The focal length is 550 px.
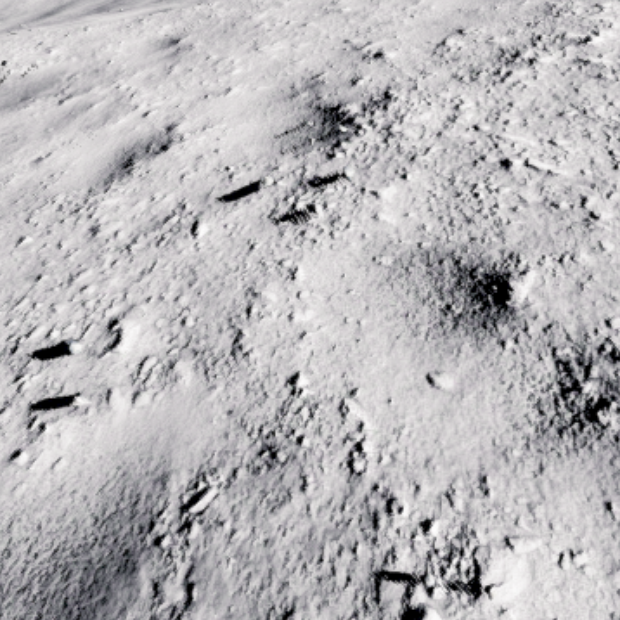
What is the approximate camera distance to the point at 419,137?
2.31 metres

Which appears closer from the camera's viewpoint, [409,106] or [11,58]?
[409,106]

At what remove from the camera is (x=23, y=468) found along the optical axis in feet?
4.92

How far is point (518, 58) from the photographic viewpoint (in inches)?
107

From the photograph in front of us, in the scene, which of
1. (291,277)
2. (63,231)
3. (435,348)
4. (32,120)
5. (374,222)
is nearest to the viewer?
(435,348)

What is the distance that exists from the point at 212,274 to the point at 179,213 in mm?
505

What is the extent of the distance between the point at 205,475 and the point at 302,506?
0.25 m

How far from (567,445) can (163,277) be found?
1345 mm

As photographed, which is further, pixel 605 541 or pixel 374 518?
pixel 374 518

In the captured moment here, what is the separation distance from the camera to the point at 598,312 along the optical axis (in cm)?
147

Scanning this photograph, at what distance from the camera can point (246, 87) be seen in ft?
10.7

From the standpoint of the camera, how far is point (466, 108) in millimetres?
2414

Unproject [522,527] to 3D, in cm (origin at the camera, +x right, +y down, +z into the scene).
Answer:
(39, 39, 116)

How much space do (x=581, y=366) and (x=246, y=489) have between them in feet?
2.68

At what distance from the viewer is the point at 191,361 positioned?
65.0 inches

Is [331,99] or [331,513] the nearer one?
[331,513]

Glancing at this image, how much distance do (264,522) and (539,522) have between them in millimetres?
540

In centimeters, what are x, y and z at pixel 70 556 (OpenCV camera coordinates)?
(-54, 53, 130)

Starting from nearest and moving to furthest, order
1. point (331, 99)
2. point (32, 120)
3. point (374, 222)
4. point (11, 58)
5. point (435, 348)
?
point (435, 348) → point (374, 222) → point (331, 99) → point (32, 120) → point (11, 58)

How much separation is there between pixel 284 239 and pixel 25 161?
214 cm

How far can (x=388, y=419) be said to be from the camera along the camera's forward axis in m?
1.38

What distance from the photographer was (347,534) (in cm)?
121

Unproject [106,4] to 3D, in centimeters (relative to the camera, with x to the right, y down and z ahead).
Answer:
(-1625, -2435, 3971)
